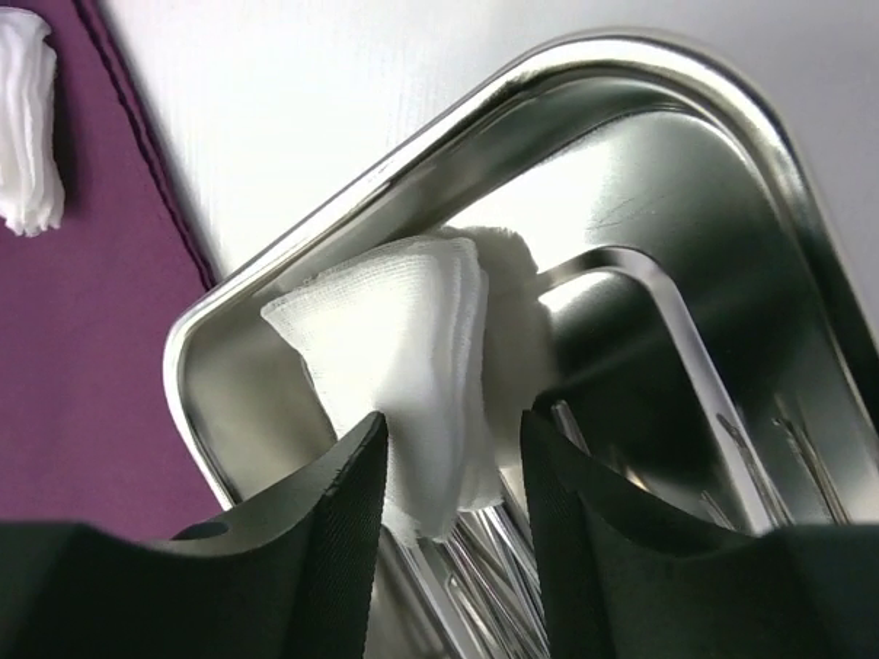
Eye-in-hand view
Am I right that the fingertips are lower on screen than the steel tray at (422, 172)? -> yes
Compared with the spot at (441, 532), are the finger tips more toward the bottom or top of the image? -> top
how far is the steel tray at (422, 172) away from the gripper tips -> 7.0 cm
